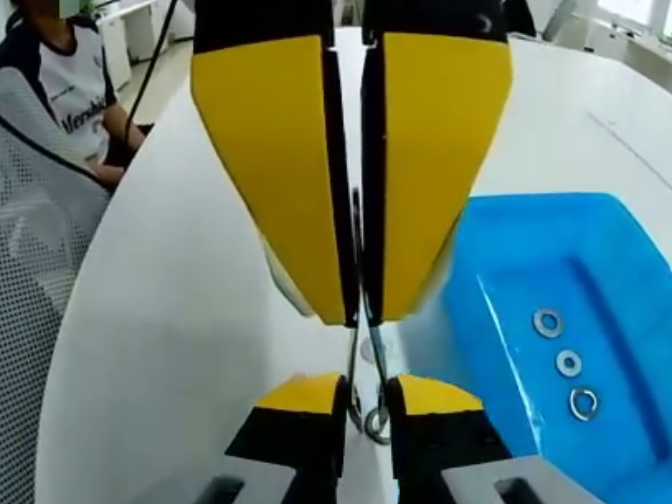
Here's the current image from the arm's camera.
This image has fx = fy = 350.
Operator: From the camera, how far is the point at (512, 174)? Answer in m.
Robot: Estimated at 0.264 m.
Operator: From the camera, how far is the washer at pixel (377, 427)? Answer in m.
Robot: Estimated at 0.140 m.
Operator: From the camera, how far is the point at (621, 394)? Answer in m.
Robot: Estimated at 0.128 m.
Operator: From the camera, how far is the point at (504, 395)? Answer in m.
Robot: Estimated at 0.110 m.
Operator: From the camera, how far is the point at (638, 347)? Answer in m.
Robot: Estimated at 0.138 m.
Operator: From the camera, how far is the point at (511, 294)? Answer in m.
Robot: Estimated at 0.181 m.
